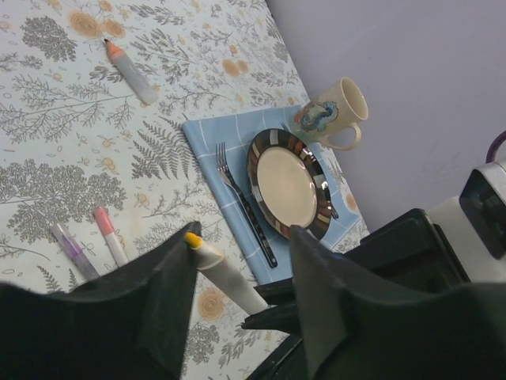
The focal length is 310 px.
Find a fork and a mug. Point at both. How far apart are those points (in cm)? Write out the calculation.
Fork: at (222, 166), depth ≈ 49.0 cm
Mug: at (340, 108), depth ≈ 57.8 cm
Gap in the image plane ≈ 24.2 cm
Depth gap = 57.8 - 49.0 = 8.8 cm
Distance = sqrt(gap in the image plane^2 + depth gap^2) = sqrt(24.2^2 + 8.8^2) = 25.8 cm
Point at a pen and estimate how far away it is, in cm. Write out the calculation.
Pixel: (118, 57)
Edge pixels: (105, 39), (153, 102)
Size in pixels = sqrt((153 - 105)^2 + (102 - 39)^2) = 79 px
Physical size ≈ 10.4 cm
Depth = focal length * physical size / size in pixels = 310 * 10.4 / 79 = 40.8 cm
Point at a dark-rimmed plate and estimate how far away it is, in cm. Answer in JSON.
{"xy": [288, 184], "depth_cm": 58.0}
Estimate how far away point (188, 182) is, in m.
0.445
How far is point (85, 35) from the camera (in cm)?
41.2
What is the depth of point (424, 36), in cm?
63.1
